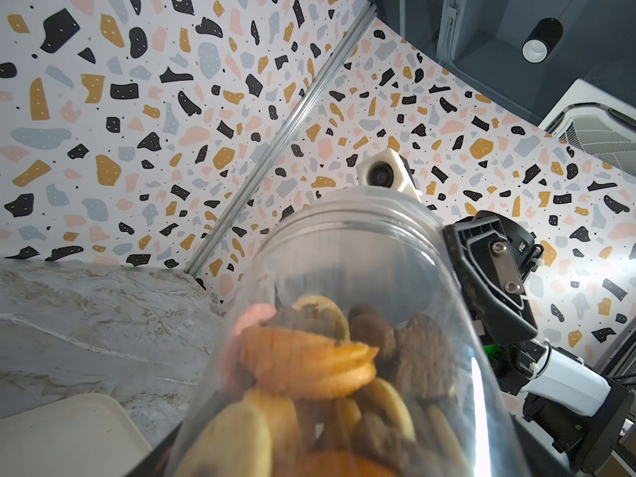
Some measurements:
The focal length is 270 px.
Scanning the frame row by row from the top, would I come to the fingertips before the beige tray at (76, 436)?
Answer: Yes.
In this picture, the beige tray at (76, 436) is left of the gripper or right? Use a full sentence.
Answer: To grasp the beige tray at (76, 436), the jaws have to slide left.
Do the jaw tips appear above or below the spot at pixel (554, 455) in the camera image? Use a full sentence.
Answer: In the camera image, the jaw tips are above the spot at pixel (554, 455).
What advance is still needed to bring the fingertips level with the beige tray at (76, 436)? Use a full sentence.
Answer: Measured along the approach axis, the fingertips are short of the beige tray at (76, 436) by 12.0 centimeters.
